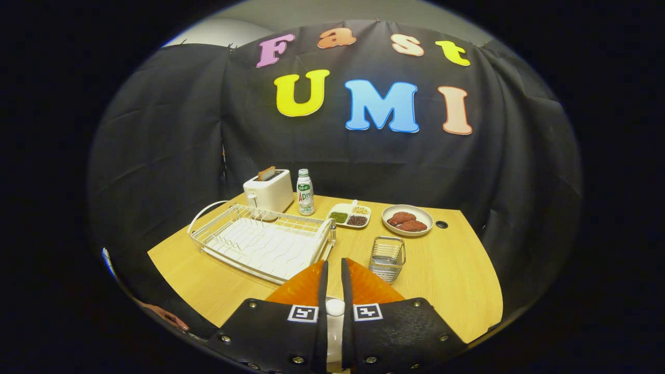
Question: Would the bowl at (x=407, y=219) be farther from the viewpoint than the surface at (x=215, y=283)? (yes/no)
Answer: yes

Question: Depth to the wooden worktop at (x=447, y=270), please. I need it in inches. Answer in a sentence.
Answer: The distance between the lens and the wooden worktop at (x=447, y=270) is 13.2 in.

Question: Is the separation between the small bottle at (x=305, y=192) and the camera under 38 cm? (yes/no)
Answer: no

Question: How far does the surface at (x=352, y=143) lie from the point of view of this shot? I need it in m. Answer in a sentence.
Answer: From where the picture was taken, the surface at (x=352, y=143) is about 0.767 m away.

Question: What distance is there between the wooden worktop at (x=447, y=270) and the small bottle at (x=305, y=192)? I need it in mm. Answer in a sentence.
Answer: The actual distance between the wooden worktop at (x=447, y=270) and the small bottle at (x=305, y=192) is close to 544 mm.

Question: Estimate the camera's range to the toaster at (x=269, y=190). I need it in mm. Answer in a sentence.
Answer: The toaster at (x=269, y=190) appears at a camera distance of 557 mm.

